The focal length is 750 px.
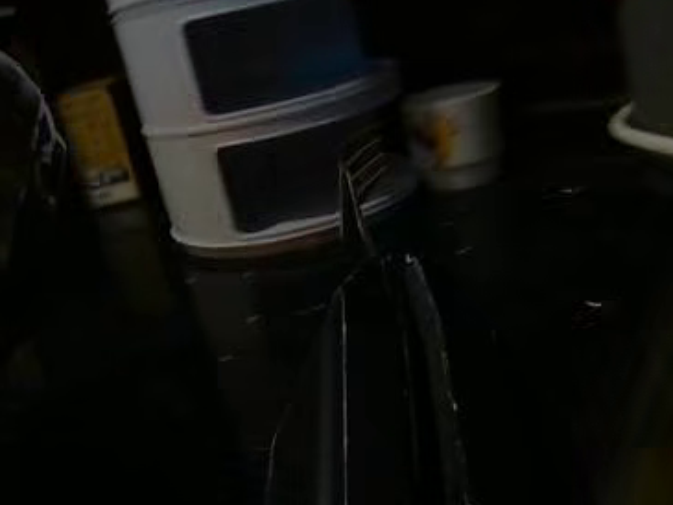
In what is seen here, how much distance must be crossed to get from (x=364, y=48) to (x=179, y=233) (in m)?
0.212

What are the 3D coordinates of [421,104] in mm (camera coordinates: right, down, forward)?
(69, -121, 597)

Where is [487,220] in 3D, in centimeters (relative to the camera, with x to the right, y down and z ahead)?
(10.8, -2.4, 53.7)

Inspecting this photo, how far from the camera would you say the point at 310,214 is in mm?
574

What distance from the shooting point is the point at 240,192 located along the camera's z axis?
1.847ft

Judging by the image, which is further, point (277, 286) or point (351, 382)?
point (277, 286)

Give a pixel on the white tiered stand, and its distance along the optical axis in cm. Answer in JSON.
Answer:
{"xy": [235, 54], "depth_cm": 54.0}

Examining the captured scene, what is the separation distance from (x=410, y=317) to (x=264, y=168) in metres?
0.481

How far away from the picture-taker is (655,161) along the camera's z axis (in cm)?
46.8

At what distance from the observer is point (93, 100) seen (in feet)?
2.545

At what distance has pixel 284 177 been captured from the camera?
56.3cm

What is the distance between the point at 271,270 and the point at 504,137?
0.218 m

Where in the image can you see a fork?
(349, 203)

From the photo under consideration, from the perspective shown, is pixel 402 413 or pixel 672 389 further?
pixel 672 389

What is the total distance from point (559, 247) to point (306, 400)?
0.412 metres

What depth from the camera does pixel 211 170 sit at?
21.94 inches

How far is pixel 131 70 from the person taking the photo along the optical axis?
58.2cm

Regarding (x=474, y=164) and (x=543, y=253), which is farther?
(x=474, y=164)

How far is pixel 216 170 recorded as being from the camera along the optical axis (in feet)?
1.826
